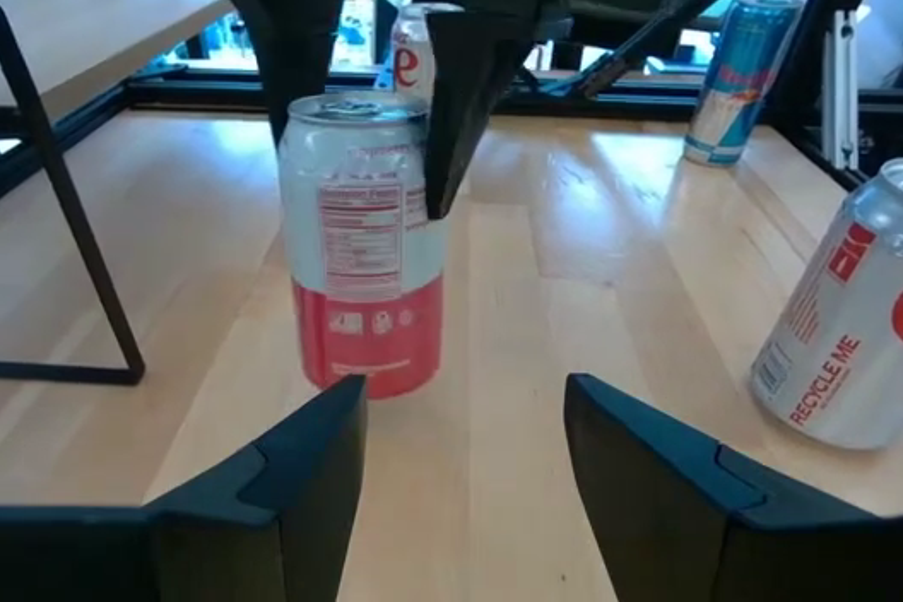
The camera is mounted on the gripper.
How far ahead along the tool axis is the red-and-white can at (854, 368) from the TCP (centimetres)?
The red-and-white can at (854, 368): 11.1 centimetres.
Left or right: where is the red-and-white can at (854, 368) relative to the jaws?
Right, as far as I can tell.
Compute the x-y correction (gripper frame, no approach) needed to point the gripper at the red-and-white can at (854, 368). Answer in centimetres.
Shift 17.5 centimetres to the right and 5.0 centimetres down.
